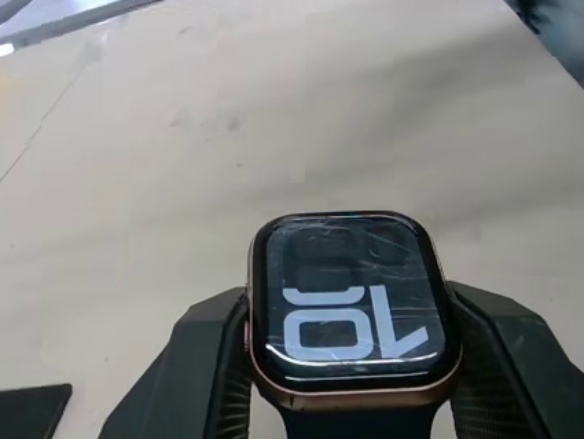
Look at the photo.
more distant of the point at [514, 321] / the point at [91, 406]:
The point at [91, 406]
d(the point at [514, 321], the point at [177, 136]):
39.2 centimeters
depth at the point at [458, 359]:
8.0 centimeters
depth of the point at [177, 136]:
43.8 centimeters
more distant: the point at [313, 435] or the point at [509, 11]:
The point at [509, 11]
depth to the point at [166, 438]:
5.9 centimeters
